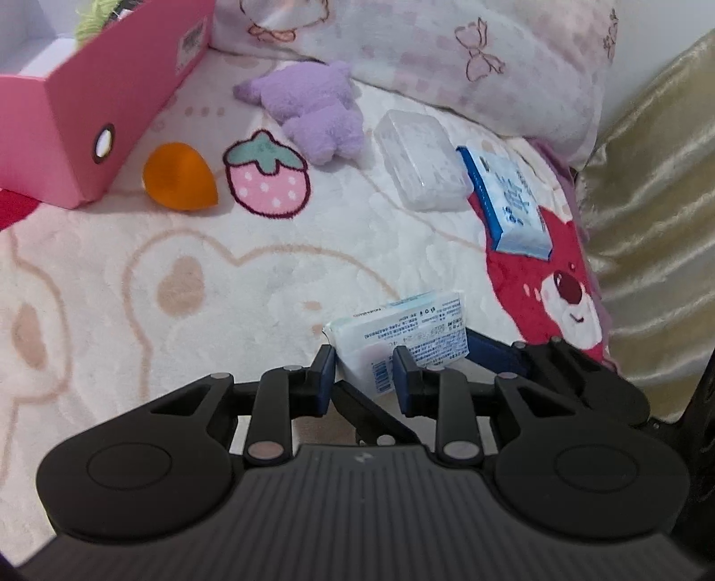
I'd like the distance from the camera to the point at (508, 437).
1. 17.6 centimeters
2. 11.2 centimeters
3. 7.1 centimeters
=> 3. 7.1 centimeters
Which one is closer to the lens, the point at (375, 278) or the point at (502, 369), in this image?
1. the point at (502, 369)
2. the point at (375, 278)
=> 1. the point at (502, 369)
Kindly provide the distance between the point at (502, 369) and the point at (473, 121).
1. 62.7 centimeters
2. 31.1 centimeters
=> 2. 31.1 centimeters
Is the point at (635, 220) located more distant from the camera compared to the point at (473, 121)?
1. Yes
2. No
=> 1. Yes
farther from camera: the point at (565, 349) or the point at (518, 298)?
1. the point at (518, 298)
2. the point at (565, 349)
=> 1. the point at (518, 298)
